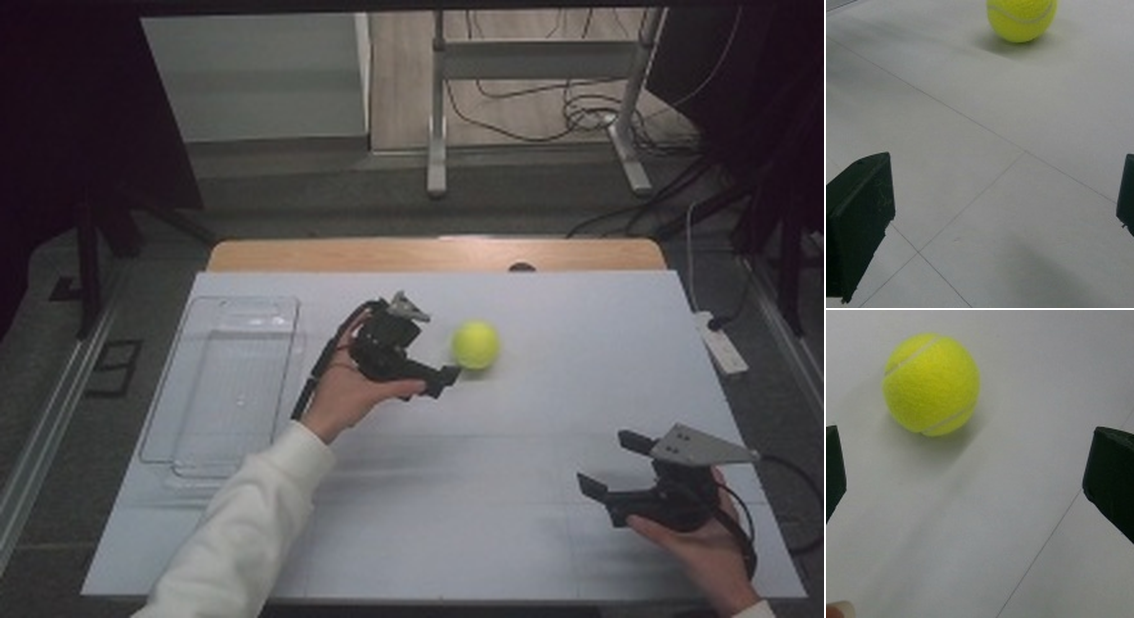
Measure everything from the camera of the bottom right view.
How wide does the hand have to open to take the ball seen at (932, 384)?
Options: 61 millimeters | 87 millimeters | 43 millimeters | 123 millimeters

61 millimeters

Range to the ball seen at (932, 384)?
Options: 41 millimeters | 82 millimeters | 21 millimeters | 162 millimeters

162 millimeters

